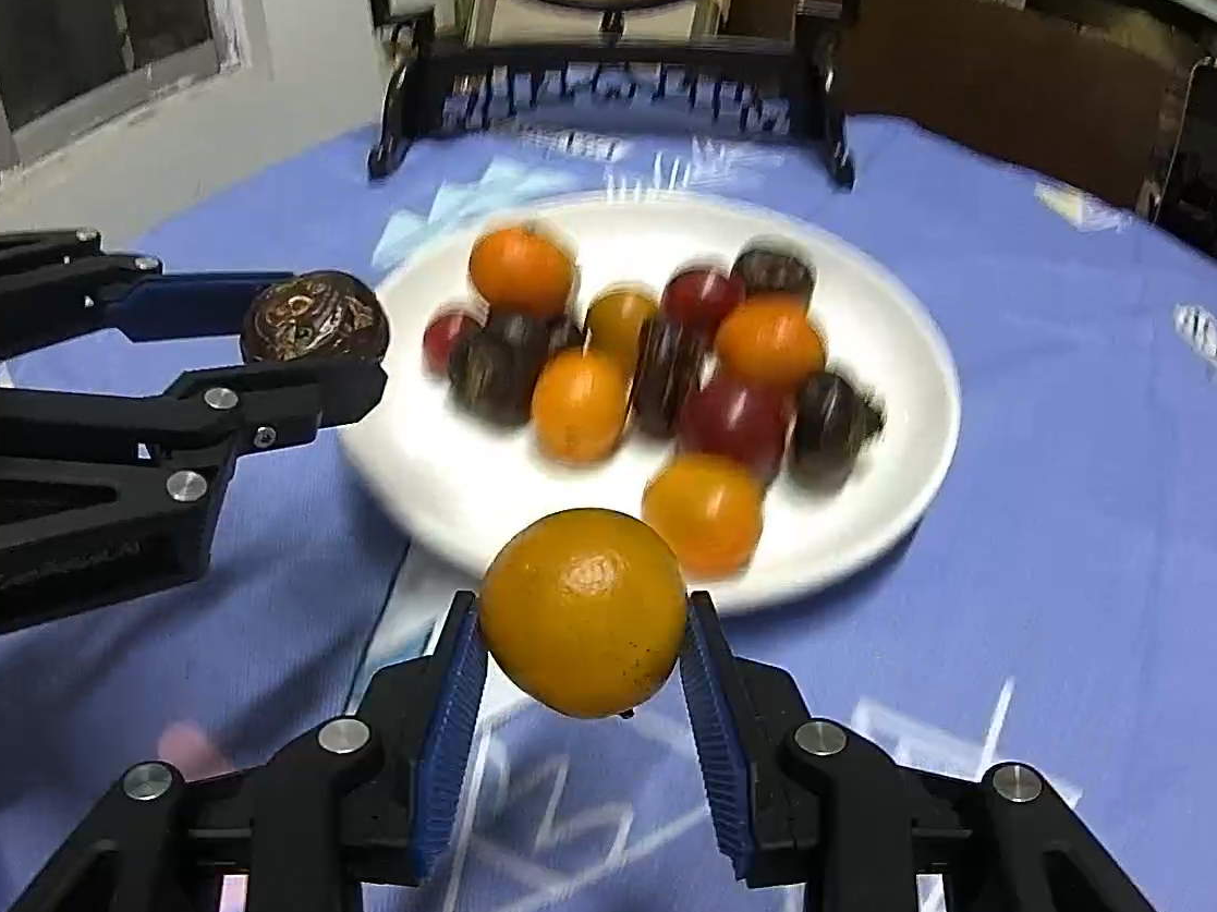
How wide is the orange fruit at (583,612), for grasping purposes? 35 millimetres.
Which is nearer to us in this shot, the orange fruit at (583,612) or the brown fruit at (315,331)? The orange fruit.
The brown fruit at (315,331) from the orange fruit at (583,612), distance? 98 millimetres.
